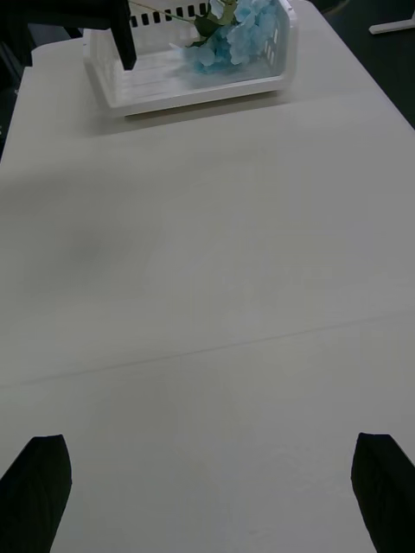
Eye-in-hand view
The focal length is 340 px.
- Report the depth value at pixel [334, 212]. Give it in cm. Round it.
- 49 cm
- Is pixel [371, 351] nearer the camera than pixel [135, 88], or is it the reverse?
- pixel [371, 351]
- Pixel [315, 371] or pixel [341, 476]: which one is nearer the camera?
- pixel [341, 476]
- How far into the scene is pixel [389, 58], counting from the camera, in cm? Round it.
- 205 cm
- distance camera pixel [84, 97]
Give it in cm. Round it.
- 72 cm
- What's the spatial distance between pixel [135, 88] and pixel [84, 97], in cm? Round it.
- 12 cm
